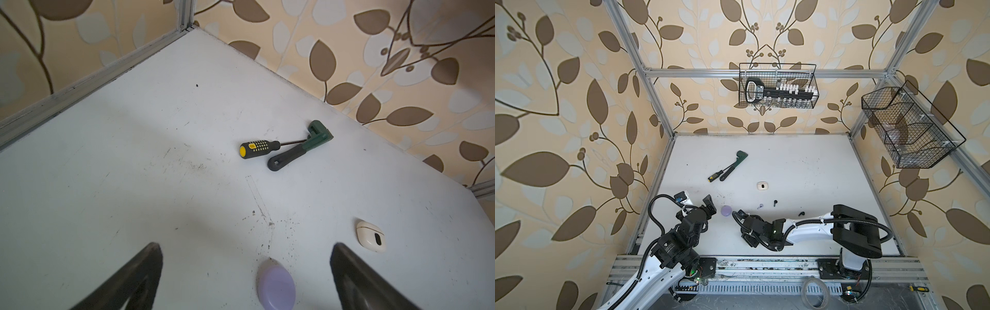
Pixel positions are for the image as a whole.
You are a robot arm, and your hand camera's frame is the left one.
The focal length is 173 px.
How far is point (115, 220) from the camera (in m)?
0.204
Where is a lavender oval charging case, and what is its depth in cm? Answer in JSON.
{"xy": [276, 285], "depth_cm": 21.2}
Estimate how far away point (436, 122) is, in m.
0.552
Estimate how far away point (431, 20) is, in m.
0.408
